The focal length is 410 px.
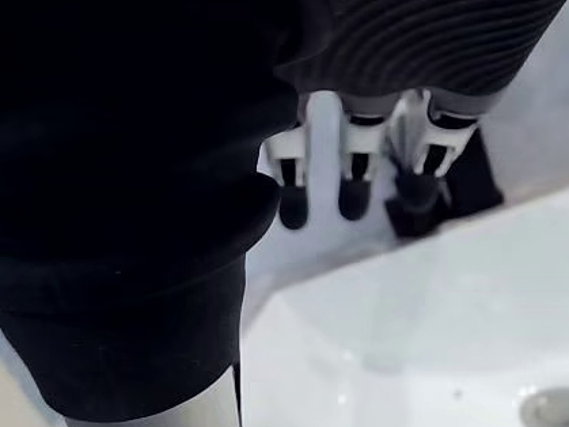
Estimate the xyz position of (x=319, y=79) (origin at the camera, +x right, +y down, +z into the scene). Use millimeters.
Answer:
(7, -26, 85)

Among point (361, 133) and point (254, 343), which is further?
point (254, 343)

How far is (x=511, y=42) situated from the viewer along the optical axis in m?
0.080

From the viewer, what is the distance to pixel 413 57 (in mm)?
80

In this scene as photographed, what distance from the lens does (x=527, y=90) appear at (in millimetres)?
383

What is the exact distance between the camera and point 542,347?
1.009ft

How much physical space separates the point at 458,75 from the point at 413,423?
32.3 cm

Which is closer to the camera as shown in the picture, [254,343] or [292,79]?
[292,79]

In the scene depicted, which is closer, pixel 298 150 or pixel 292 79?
pixel 292 79

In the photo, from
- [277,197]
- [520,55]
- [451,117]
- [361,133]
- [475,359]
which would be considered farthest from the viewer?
[475,359]

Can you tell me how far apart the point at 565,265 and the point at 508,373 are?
99mm

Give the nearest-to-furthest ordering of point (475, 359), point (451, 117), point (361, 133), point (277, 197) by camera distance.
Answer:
1. point (277, 197)
2. point (451, 117)
3. point (361, 133)
4. point (475, 359)

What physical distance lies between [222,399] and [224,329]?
0.55 inches

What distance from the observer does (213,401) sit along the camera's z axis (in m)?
0.068

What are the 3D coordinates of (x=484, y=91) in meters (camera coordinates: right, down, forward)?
(0.046, -0.028, 0.095)

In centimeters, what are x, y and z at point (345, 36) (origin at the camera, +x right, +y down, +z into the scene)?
(1.1, -3.1, 7.5)

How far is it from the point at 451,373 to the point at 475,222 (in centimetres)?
13.3

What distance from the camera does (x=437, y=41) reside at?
0.077 metres

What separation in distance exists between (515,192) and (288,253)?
256 millimetres

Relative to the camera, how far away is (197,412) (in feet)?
0.218

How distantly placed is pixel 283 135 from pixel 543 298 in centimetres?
28.6

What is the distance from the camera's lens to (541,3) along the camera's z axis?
73 millimetres

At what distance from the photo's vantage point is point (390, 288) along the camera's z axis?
14.16 inches
